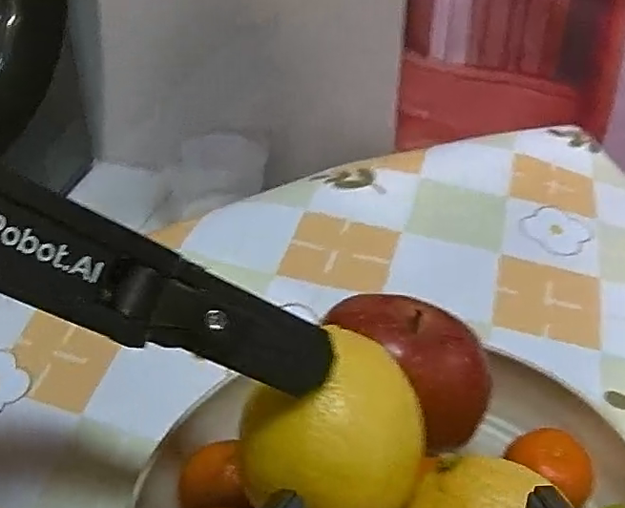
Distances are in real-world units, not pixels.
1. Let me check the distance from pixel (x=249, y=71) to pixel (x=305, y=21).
14.0 centimeters.
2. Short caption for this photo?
Robot gripper over a fruit dish
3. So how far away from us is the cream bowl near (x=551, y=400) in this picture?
27.0 centimeters.
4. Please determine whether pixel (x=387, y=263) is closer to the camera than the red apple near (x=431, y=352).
No.
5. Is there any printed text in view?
Yes, white lettering
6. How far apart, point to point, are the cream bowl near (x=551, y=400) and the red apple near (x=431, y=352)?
6.6 centimeters.
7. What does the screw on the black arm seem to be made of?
It seems to be made of shiny metal.
